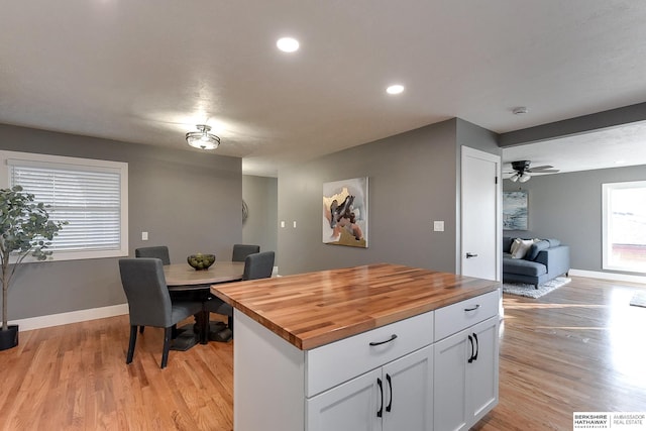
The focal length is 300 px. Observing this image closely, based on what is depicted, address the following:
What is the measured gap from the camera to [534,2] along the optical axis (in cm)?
150

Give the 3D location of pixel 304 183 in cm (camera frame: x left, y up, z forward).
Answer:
(35, 61, 560)

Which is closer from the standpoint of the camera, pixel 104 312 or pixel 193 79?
pixel 193 79

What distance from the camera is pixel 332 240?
15.9 ft

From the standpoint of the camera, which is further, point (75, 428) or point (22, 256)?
point (22, 256)

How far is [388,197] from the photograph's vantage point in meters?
3.97

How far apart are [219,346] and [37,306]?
2408 mm

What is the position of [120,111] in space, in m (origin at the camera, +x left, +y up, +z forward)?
(1.99, 1.02, 2.93)

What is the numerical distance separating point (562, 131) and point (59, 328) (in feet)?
20.4

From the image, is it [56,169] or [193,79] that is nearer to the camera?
[193,79]

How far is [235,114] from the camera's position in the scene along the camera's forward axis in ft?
10.0

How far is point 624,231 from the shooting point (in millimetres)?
6188

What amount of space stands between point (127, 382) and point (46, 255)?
6.70 feet

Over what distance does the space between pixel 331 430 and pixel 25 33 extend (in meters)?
2.60

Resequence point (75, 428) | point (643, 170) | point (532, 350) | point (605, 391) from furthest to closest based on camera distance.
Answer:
point (643, 170), point (532, 350), point (605, 391), point (75, 428)

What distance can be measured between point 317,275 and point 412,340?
0.86 meters

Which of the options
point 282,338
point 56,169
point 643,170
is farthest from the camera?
point 643,170

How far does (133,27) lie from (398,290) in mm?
2085

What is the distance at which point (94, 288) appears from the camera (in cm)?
385

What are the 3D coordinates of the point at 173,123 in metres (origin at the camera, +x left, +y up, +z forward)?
(1.67, 1.02, 3.32)

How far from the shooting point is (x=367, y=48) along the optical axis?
1.91 meters

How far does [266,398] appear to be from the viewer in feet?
4.13

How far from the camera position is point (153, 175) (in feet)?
14.1
